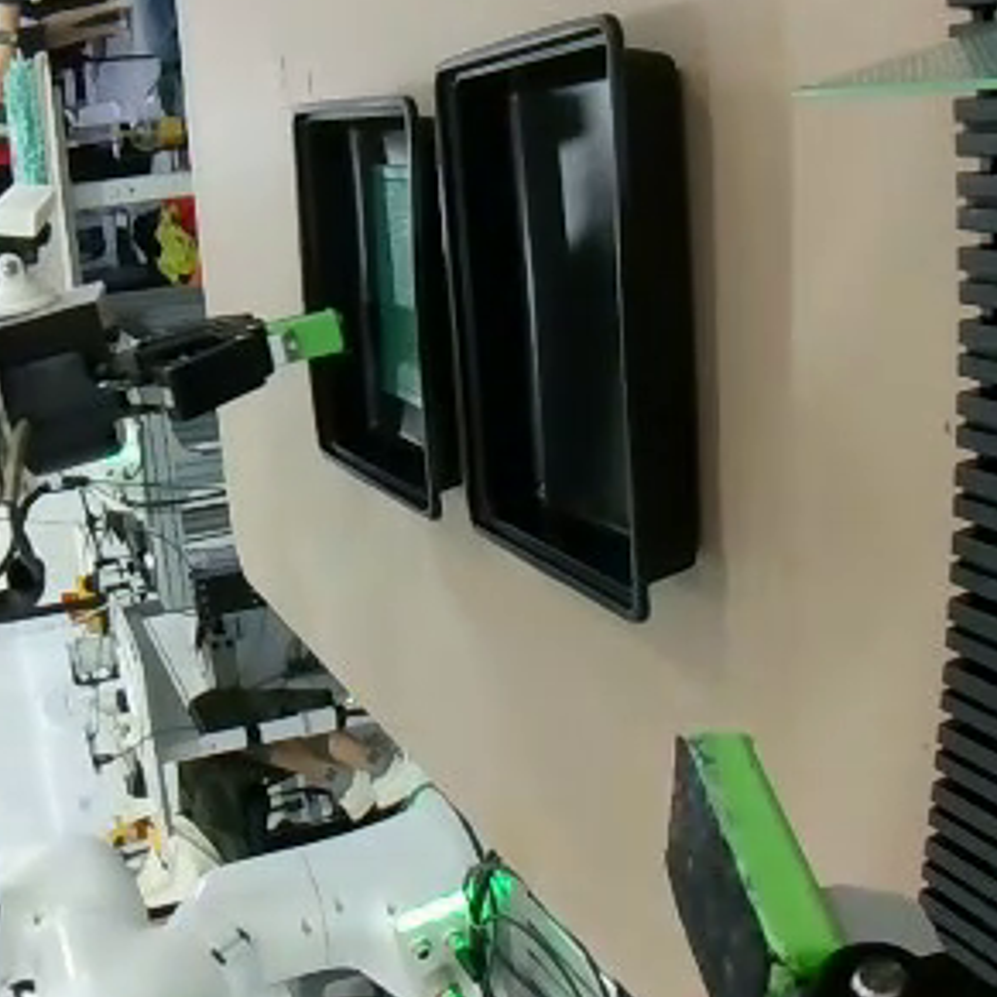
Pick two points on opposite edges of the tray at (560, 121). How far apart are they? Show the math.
Physical size ≈ 19.2 cm
Opposite edges: (554, 28), (591, 595)
Size in pixels = √((591 - 554)² + (595 - 28)²) = 568 px
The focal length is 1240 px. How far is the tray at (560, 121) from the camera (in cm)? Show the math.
Depth = focal length × physical size / size in pixels = 1240 × 19.2 / 568 = 41.9 cm
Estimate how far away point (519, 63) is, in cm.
41.2
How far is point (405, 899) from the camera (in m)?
1.016
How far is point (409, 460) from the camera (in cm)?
61.0
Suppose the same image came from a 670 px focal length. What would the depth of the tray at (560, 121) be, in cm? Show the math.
Depth = focal length × physical size / size in pixels = 670 × 19.2 / 568 = 22.6 cm
